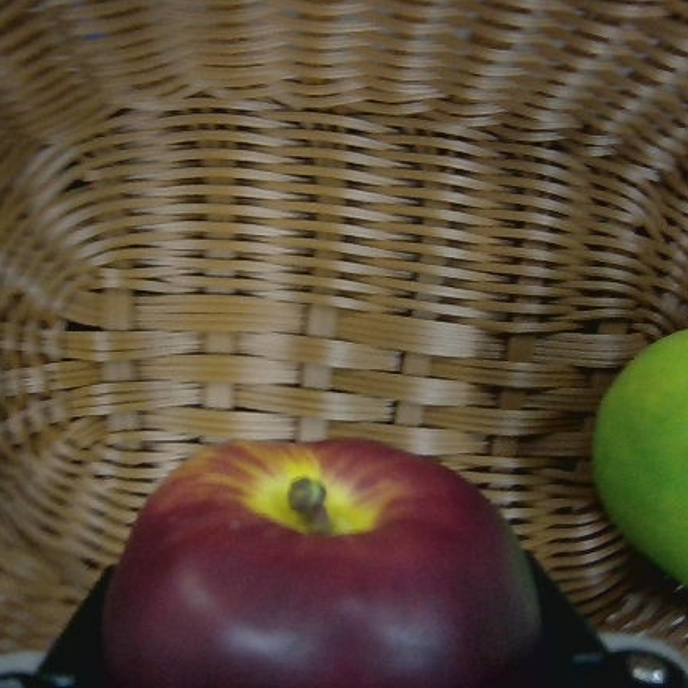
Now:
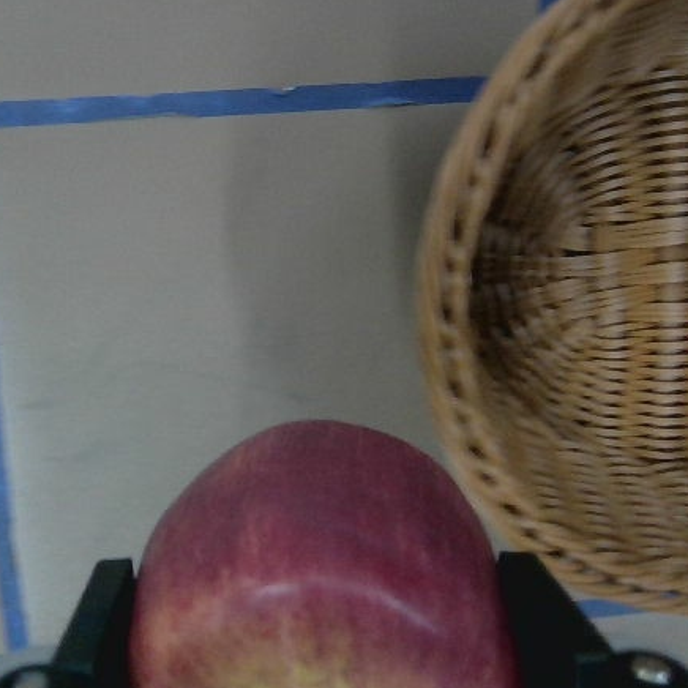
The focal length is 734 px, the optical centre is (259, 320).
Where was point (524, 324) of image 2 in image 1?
[4, 417]
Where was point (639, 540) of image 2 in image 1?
out of view
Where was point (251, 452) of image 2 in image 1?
moved
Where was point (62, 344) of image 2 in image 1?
out of view
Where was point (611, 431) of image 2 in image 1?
hidden
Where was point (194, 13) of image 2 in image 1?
out of view
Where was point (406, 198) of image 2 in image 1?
out of view
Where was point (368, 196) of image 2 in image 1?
out of view
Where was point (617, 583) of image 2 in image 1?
out of view
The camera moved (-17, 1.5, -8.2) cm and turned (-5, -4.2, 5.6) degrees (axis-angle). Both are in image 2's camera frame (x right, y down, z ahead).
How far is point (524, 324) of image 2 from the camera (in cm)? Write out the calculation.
Match in image 1: (4, 417)
Lens distortion: small
With the camera's turn undone = (4, 417) rotated by (5, 4.2, -5.6) degrees = (72, 372)
Parallax in x = 72 − 524 = -452 px
Pixels from centre = 72 − 259 = -187 px
Depth = (focal length × move right − pixels from centre × move ahead) / parallax = (734 × (-17) − (-187) × (-8.2)) / (-452) = (-12478 − 1533.4) / (-452) = -14011.4 / (-452) = 31.0 cm
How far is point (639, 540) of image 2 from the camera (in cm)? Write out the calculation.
Match in image 1: out of view, so can't triangulate
Depth by eye ≈ 27.8 cm
